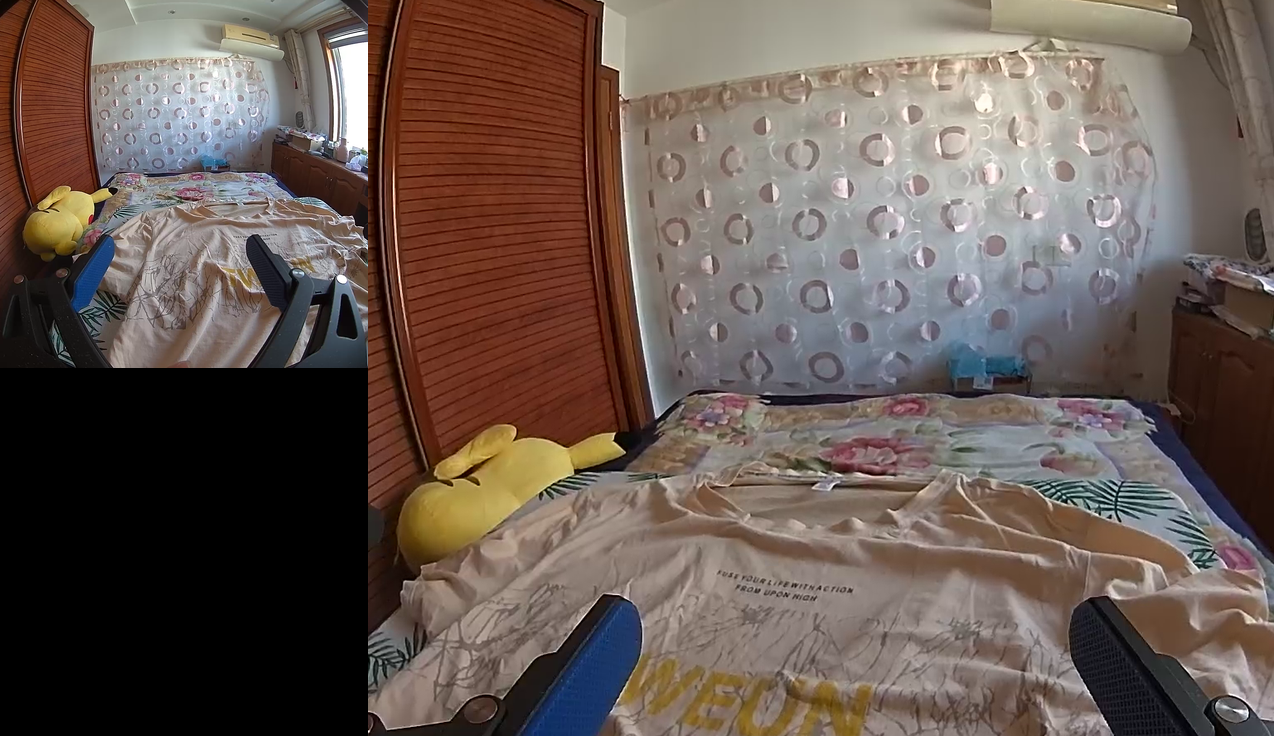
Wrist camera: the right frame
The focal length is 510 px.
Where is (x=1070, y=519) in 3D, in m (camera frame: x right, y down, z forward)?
(0.187, 0.109, 0.336)

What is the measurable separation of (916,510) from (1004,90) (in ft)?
6.546

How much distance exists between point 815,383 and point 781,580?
6.241ft

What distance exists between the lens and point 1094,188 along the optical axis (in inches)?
69.63

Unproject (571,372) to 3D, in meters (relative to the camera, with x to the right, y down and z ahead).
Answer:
(-0.646, -0.009, 1.214)

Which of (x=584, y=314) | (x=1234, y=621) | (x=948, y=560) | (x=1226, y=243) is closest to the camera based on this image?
(x=1234, y=621)

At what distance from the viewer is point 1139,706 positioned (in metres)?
0.059

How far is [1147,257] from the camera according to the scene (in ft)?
5.832

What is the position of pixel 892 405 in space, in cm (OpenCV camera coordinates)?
(20.9, 10.8, 147.6)

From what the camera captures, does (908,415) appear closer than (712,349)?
Yes

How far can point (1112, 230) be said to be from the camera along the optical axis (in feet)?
5.856

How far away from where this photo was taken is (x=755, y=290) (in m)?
2.196

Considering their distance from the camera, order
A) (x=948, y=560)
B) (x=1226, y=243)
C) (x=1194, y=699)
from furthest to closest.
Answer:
(x=1226, y=243) → (x=948, y=560) → (x=1194, y=699)

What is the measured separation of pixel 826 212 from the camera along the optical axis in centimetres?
206.3

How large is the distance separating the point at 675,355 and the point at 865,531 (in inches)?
82.63

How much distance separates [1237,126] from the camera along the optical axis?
5.000 ft

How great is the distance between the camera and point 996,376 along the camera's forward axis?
1902mm

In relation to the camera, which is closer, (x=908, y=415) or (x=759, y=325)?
(x=908, y=415)

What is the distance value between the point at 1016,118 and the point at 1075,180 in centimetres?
34.9

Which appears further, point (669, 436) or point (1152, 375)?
point (1152, 375)

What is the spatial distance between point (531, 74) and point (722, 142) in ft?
3.779

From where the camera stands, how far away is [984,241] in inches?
77.15

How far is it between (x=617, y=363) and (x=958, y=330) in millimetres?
1328
